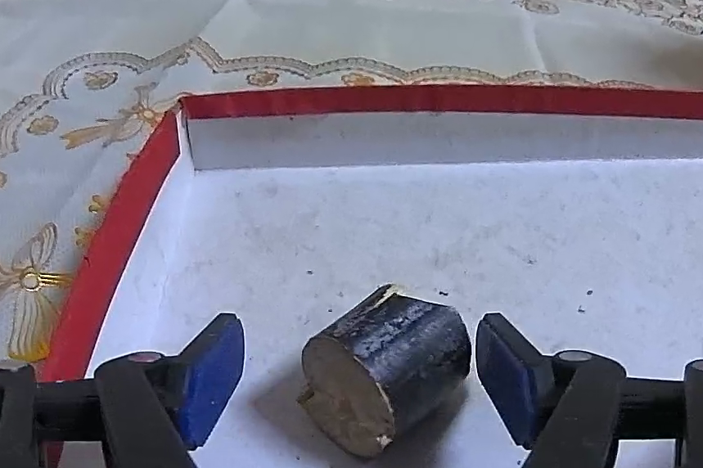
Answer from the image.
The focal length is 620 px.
Is the dark cylindrical fruit chunk nearer to the camera than the red-rimmed white tray, or the other way round? Reply in plain English.
Answer:
That would be the dark cylindrical fruit chunk.
width of the dark cylindrical fruit chunk? Reply in plain English.
Answer:
Around 3.3 centimeters across.
